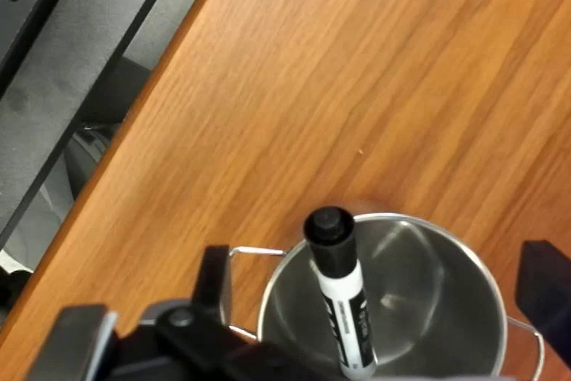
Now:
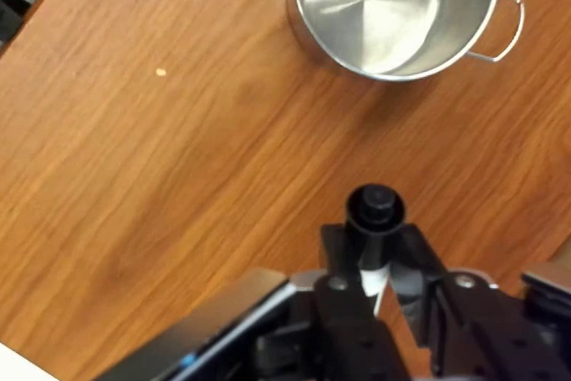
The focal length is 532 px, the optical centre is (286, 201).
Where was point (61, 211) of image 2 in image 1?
out of view
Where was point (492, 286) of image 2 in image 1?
on the gripper
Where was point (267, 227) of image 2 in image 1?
out of view
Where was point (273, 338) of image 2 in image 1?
on the gripper
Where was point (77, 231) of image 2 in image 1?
out of view
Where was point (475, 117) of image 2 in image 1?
out of view
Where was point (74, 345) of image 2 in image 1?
out of view
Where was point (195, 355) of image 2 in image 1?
on the gripper
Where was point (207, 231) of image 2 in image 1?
out of view
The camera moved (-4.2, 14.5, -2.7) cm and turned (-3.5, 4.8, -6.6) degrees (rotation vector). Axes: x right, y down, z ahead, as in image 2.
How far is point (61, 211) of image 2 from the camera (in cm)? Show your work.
Match in image 1: out of view, so can't triangulate
Depth by eye ≈ 31.1 cm
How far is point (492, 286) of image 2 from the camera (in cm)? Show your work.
Match in image 1: it moves with the camera, so can't triangulate
Depth by eye ≈ 12.4 cm
